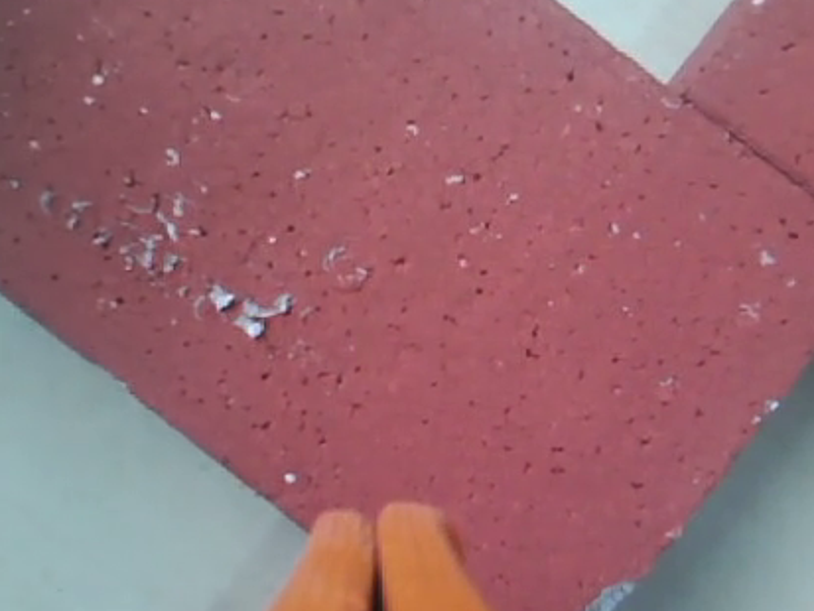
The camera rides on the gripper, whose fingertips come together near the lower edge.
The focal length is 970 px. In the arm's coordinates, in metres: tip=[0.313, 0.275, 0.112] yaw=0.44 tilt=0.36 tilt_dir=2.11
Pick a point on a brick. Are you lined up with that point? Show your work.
Brick: pixel (560, 294)
Spot straight below the gripper: (391, 480)
Gap right in the image ≈ 0.035 m
Gap up in the image ≈ 0.039 m
Image right, in the arm's axes = (cos(yaw), sin(yaw)) = (cos(0.44), sin(0.44)) = (0.905, 0.426)
Image up, in the arm's axes = (-sin(yaw), cos(yaw)) = (-0.426, 0.905)
Move = gap right * image right + gap up * image up = 0.035 * (0.905, 0.426) + 0.039 * (-0.426, 0.905) = (0.015, 0.050) m
Goal = tip + move = (0.313, 0.275) + (0.015, 0.050) = (0.328, 0.325) m
Distance to move = sqrt(0.015^2 + 0.050^2) = 0.052 m
Lined up (within 0.02 m)? 0.052 >= 0.02, so no
